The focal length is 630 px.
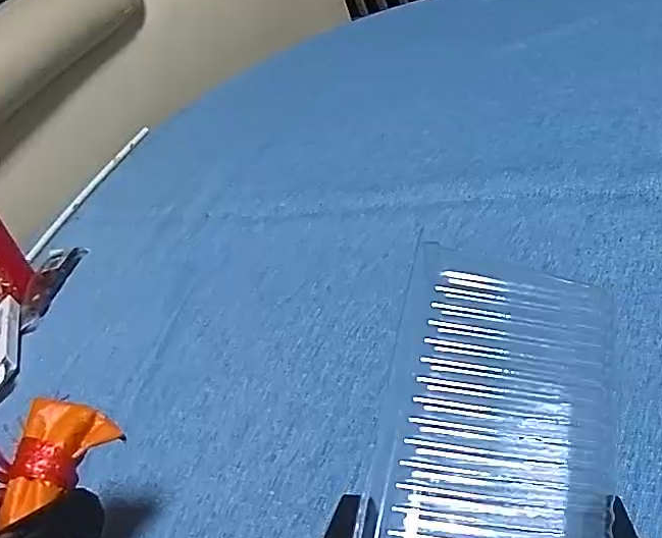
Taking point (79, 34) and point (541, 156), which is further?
point (79, 34)

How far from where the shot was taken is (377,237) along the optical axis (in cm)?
33.8

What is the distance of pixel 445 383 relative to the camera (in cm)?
10.5

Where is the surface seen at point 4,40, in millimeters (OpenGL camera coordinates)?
(-384, 264, -615)

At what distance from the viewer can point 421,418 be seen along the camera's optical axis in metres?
0.102

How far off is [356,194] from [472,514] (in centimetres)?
30.9

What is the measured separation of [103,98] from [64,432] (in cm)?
62.0

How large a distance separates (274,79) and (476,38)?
24.1cm

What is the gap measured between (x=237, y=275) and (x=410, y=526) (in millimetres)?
297

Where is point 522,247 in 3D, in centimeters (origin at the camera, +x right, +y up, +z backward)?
(8.8, 1.1, -28.1)

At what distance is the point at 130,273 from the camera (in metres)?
0.459

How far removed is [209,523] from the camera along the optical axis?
24.1 centimetres

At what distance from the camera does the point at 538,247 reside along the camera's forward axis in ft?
0.905

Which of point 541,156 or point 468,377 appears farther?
point 541,156

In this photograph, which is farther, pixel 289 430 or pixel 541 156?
pixel 541 156

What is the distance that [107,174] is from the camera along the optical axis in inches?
27.75

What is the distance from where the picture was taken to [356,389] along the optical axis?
0.260m
